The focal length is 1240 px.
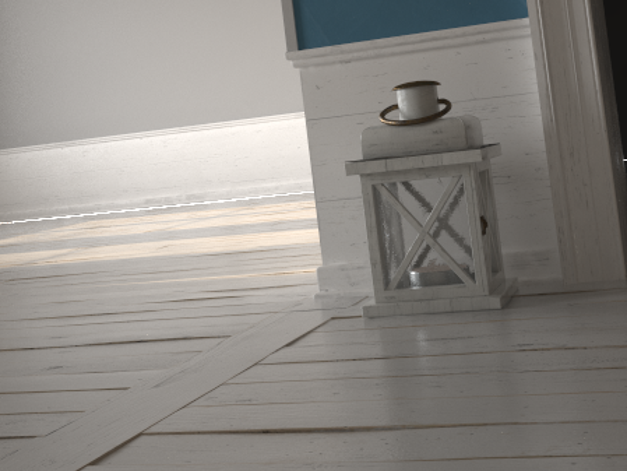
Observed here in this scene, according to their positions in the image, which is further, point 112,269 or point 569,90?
point 112,269

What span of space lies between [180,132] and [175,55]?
601mm

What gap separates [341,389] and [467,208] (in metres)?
0.74

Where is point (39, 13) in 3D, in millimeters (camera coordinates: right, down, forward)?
(-2224, -1795, 9811)

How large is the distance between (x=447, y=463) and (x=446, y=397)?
13.3 inches

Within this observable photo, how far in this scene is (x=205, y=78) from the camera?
9.44 metres

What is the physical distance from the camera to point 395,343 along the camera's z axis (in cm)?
226

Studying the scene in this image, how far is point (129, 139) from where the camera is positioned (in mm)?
9682

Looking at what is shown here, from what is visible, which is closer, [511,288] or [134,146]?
[511,288]

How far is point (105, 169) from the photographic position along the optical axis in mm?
9769

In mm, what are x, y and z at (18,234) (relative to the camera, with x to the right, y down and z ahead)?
(-1895, -6, 7901)

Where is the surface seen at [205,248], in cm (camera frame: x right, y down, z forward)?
(-43, 5, 495)

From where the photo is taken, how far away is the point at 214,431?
1.73m

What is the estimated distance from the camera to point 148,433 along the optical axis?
1.76 meters

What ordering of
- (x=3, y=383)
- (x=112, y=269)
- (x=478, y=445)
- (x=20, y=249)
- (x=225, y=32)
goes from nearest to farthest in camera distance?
(x=478, y=445)
(x=3, y=383)
(x=112, y=269)
(x=20, y=249)
(x=225, y=32)

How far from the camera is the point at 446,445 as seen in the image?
60.6 inches

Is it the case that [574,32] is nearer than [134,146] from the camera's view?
Yes

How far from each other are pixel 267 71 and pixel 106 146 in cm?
148

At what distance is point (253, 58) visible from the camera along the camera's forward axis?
30.6ft

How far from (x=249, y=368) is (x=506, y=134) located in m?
0.97

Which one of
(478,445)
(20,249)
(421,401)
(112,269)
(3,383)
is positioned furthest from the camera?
(20,249)

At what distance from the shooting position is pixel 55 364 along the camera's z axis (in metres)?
2.45

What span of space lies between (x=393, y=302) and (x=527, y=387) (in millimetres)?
821
